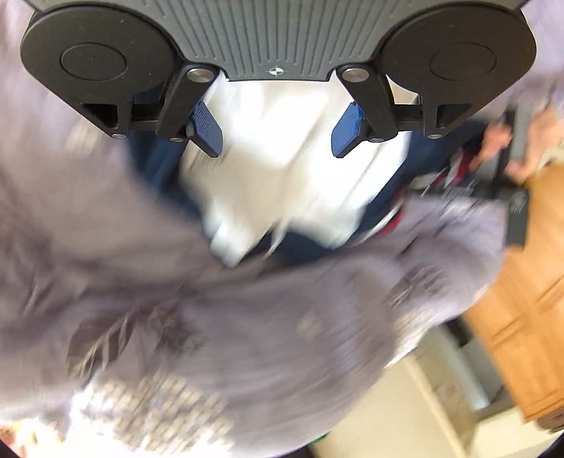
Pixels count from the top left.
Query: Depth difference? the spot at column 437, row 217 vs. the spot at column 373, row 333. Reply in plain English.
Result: I'd say 18.3 centimeters.
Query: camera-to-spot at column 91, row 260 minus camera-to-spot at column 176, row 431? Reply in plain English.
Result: Around 4.6 centimeters, I think.
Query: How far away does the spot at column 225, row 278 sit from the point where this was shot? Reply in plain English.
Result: Roughly 36.8 centimeters from the viewpoint.
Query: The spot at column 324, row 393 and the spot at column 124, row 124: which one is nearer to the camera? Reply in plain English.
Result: the spot at column 124, row 124
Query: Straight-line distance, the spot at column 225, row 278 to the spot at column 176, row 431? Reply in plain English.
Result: 22.6 centimeters or so.
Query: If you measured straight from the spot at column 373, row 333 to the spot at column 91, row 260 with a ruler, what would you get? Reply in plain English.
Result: Estimated: 42.7 centimeters.
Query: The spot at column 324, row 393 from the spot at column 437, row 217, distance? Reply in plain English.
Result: Around 49.8 centimeters.
